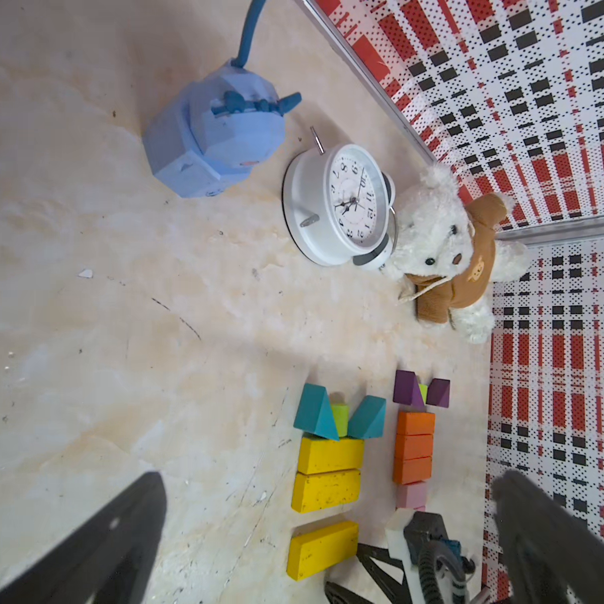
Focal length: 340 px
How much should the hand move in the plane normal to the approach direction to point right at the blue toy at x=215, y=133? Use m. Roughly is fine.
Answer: 0.06 left and 0.08 up
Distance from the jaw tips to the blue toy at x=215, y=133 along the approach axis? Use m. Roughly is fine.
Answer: 0.15
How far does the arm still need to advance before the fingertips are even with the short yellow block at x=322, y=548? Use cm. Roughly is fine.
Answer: 13
